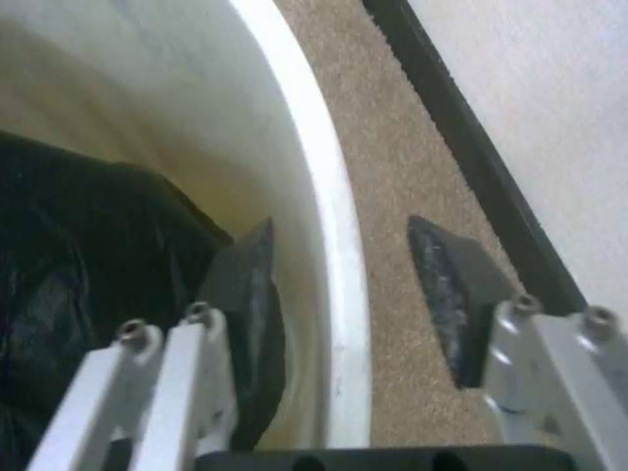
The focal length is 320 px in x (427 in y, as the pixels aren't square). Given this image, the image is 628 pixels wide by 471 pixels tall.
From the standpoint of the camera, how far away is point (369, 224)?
39.6cm

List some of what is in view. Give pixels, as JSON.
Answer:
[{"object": "trash bag", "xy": [78, 248]}]
